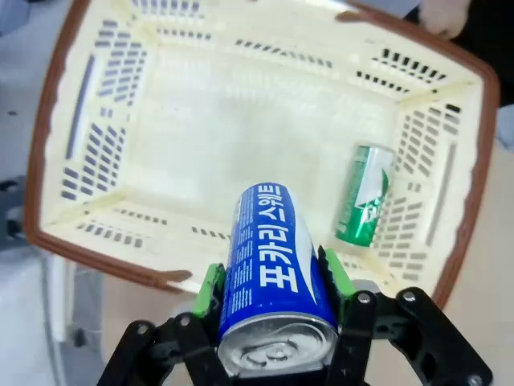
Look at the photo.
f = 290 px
Operator: check: width of the green can < 3 centimetres?
Robot: Nope.
Operator: Longest visible extent of the green can? Round it. Say it as you would aloud.
Robot: Thirteen centimetres.
Operator: Please tell me the depth of the green can as seen from the camera. Round it. Say it as you would aloud.
Robot: Thirty-five centimetres.
